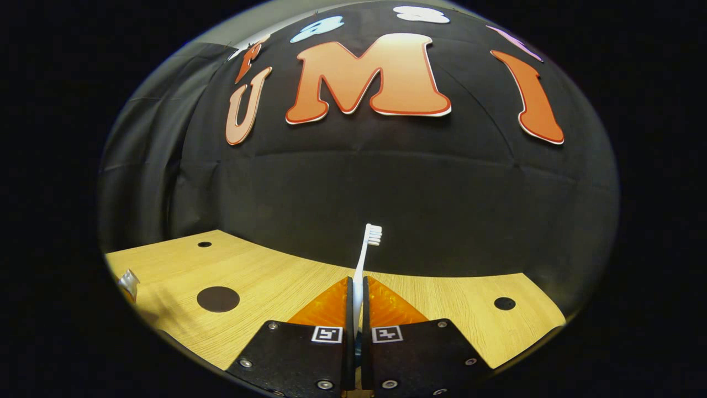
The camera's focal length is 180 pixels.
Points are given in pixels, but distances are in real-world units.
Q: What's the distance between the point at (301, 138) and the point at (210, 202)? Round it.
A: 53 cm
Q: Compare the point at (278, 277) with the point at (264, 130): which one is closer to the camera?
A: the point at (278, 277)
Q: Estimate how far from the lens the point at (301, 138) is. Round it.
A: 34 cm
Q: Let me know the depth of the point at (438, 232). Round it.
A: 30 cm
Q: Distance of the point at (438, 215) from the lens? Round it.
A: 30 cm
Q: Can you tell how far the point at (210, 202) is from the camera? Round it.
A: 54 cm
Q: For this image, determine the depth of the point at (330, 291). Round it.
A: 12 cm
